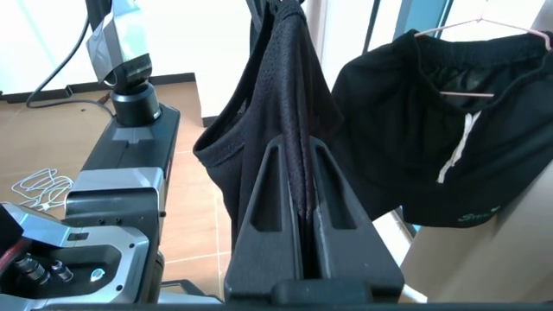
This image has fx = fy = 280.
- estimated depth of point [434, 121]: 52 centimeters
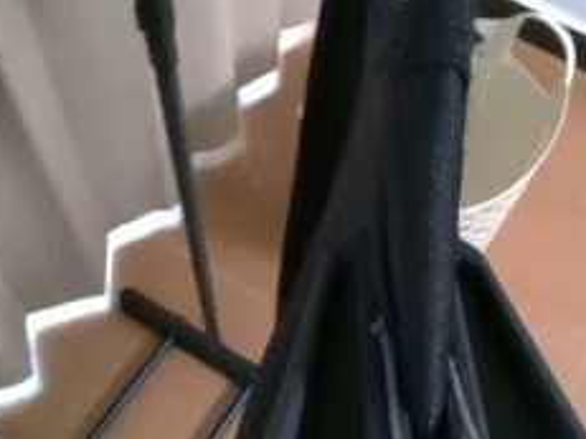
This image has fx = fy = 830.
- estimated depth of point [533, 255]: 150 centimeters
